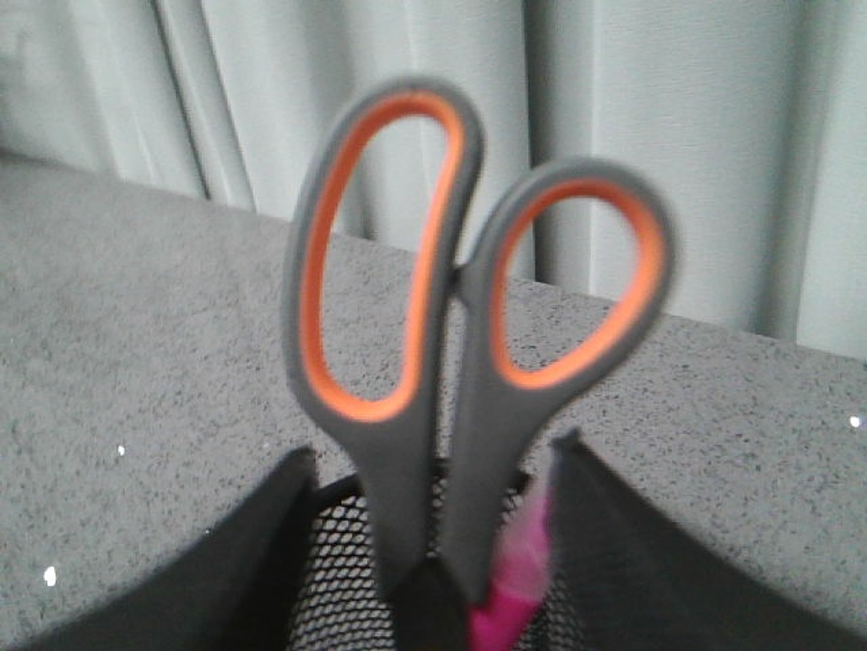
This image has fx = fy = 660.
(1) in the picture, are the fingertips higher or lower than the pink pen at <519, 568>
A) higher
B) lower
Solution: A
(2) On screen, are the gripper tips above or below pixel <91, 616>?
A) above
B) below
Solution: A
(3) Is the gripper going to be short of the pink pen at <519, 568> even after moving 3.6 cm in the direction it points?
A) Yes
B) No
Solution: B
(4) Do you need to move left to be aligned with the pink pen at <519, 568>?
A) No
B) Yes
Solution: A
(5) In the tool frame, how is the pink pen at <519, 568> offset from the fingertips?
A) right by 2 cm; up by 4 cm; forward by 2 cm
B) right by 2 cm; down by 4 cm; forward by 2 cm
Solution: B
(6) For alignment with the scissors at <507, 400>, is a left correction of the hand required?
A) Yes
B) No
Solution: B
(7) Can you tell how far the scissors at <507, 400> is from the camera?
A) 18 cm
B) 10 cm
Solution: B
